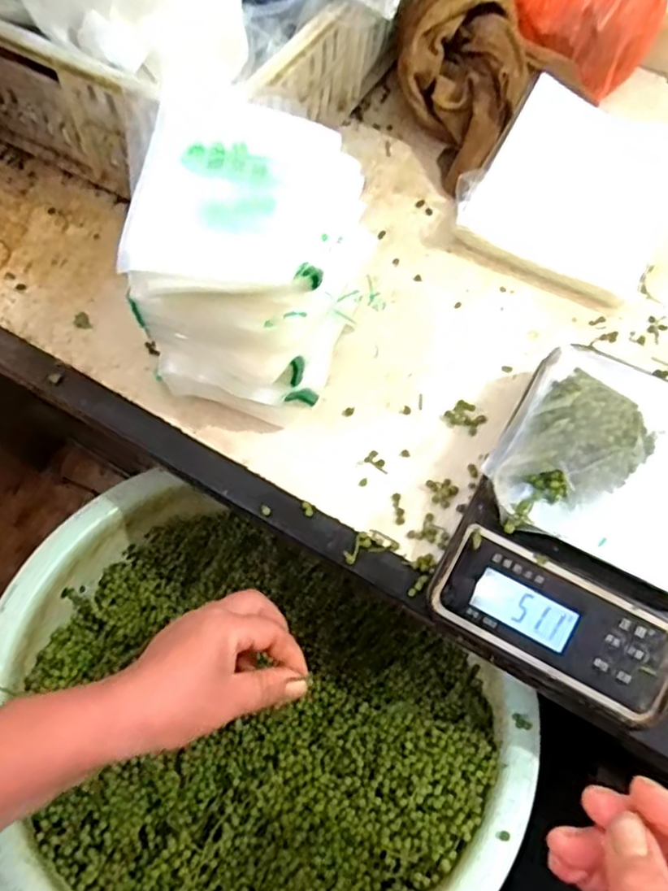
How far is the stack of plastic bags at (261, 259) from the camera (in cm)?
44.5
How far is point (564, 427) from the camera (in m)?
0.383
